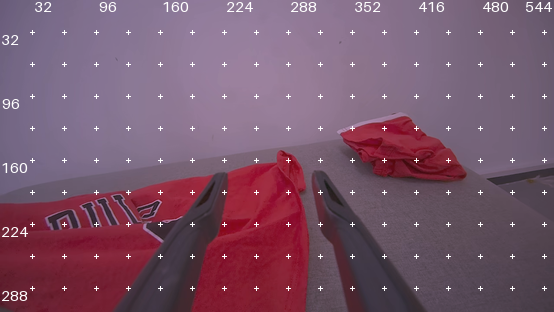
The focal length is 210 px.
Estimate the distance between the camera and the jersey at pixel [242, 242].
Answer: 22.8 cm
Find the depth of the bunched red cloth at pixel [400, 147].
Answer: 28.9 cm
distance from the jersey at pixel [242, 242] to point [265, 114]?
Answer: 45.5 cm
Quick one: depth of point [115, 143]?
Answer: 62.4 cm
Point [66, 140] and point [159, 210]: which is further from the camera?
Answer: Point [66, 140]
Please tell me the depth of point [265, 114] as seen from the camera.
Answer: 61.3 cm
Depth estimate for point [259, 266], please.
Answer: 21.4 cm
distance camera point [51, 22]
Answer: 48.5 cm
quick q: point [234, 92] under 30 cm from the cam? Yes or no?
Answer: No
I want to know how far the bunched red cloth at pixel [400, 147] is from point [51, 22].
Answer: 83.0 cm
